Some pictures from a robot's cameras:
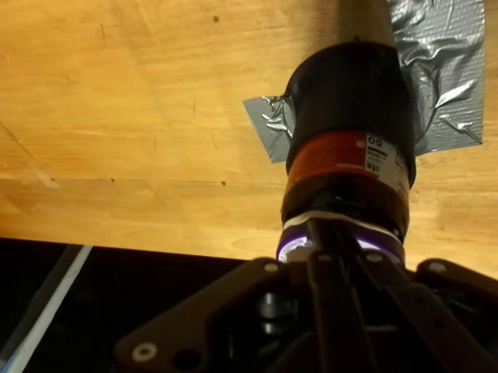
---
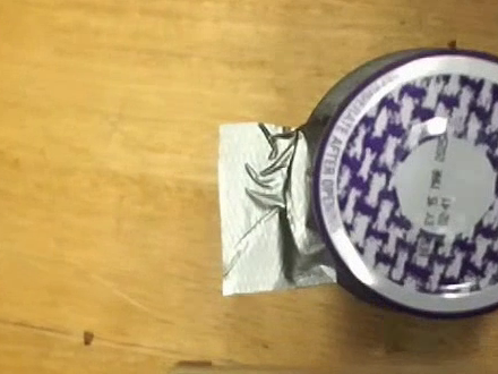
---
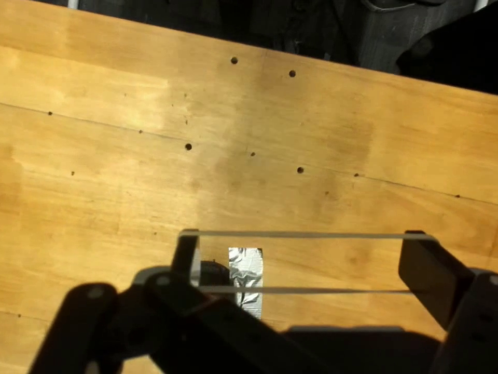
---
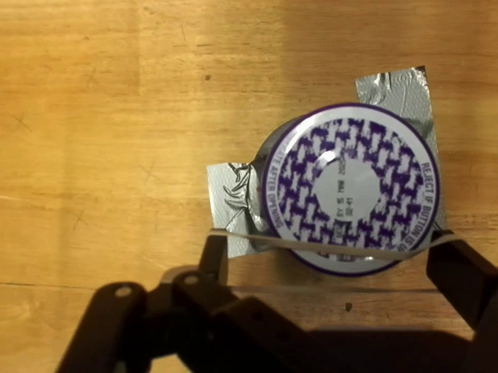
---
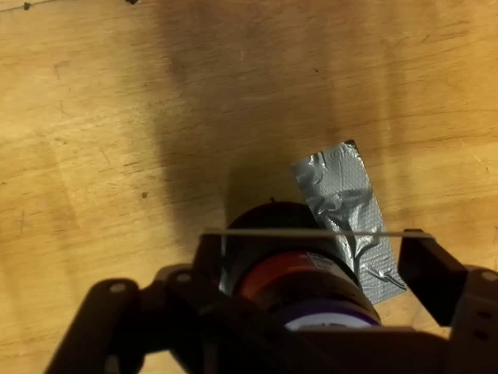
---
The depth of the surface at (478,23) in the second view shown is 325 mm.
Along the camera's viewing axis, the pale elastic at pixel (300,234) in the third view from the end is 544 mm out.
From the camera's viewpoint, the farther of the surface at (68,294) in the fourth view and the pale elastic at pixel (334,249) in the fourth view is the surface at (68,294) in the fourth view.
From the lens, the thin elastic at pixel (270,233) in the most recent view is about 234 mm away.
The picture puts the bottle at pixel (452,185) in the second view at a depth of 201 mm.
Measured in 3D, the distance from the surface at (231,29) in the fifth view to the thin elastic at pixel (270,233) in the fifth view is 136 mm.
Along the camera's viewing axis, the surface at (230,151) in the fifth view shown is 268 mm out.
